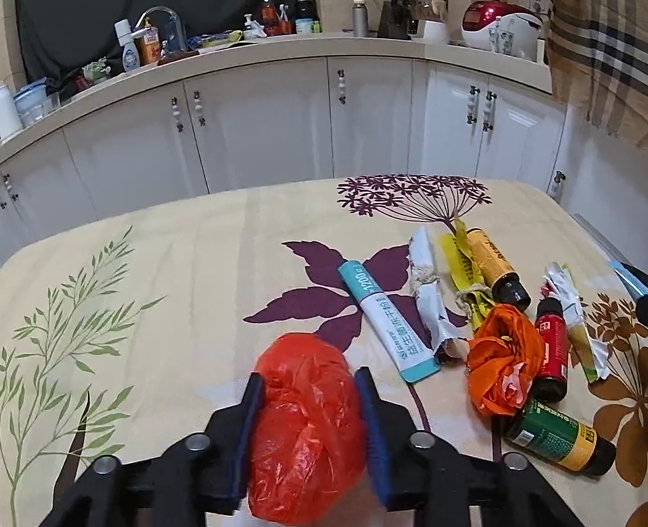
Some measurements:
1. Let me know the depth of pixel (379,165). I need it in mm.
1156
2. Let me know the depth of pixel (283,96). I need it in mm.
906
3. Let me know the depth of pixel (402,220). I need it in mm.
277
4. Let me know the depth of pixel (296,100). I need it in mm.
925
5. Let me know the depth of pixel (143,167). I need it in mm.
900
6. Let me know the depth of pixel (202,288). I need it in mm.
221
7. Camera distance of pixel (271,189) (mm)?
335
